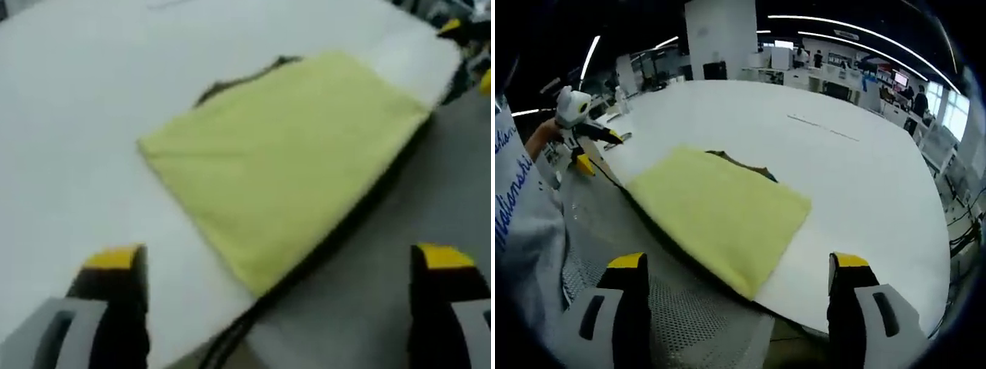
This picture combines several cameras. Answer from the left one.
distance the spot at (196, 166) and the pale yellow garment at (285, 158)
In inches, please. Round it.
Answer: 4
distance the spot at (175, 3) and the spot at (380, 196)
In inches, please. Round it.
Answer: 23
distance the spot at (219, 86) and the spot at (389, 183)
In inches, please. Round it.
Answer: 10
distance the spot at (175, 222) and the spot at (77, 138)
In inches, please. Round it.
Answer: 7
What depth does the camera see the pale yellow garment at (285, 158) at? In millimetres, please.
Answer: 274
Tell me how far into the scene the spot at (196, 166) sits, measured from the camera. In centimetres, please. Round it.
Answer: 26
